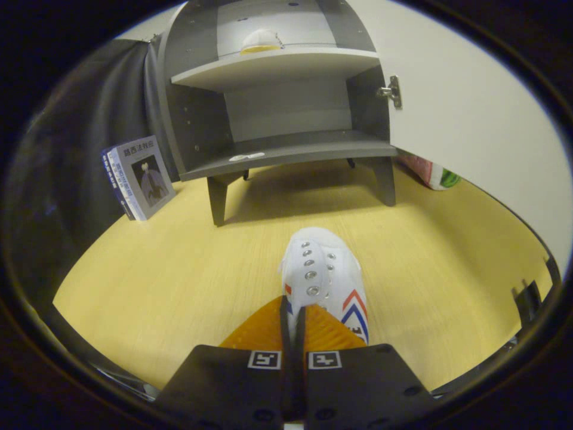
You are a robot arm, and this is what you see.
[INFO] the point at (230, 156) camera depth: 32 cm.
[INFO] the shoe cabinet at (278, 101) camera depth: 44 cm.
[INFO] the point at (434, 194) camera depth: 36 cm.
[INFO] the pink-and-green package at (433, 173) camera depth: 35 cm.
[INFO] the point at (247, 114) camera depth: 46 cm.
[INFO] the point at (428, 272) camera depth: 19 cm.
